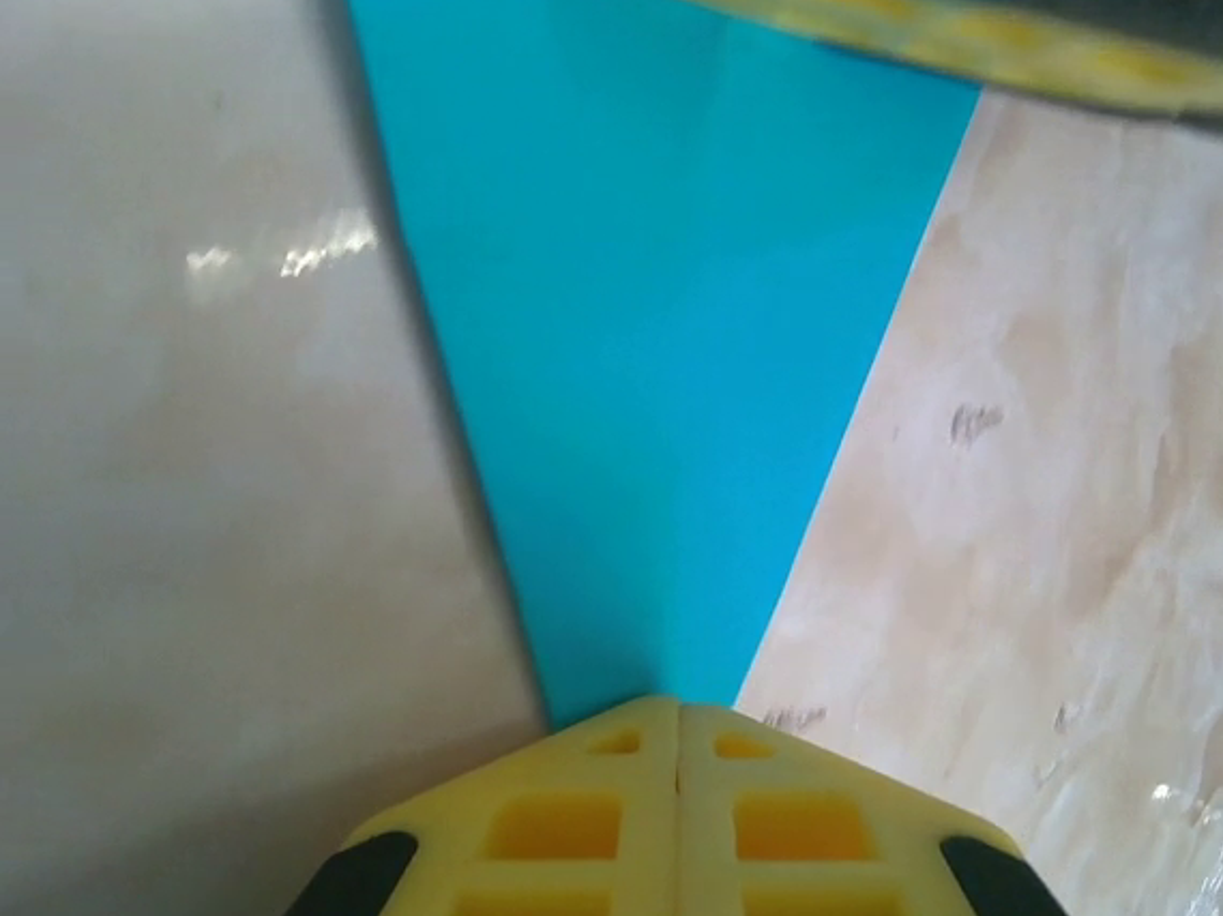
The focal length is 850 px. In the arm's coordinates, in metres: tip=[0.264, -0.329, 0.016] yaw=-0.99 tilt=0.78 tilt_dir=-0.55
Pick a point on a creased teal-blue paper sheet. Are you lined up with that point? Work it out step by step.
Creased teal-blue paper sheet: at (666, 204)
Where the gripper would land if lowered vertically: (660, 735)
Offset right in the image: about 0.001 m
Offset up in the image: about 0.058 m
Image right, in the arm's axes = (cos(yaw), sin(yaw)) = (cos(-0.99), sin(-0.99)) = (0.549, -0.836)
Image up, in the arm's axes = (-sin(yaw), cos(yaw)) = (0.836, 0.549)
Move = offset right * image right + offset up * image up = 0.001 * (0.549, -0.836) + 0.058 * (0.836, 0.549) = (0.049, 0.031) m
New position = tip + move = (0.264, -0.329) + (0.049, 0.031) = (0.313, -0.298) m
Distance to move = sqrt(0.049^2 + 0.031^2) = 0.058 m
Lined up (within 0.02 m)? 0.058 >= 0.02, so no
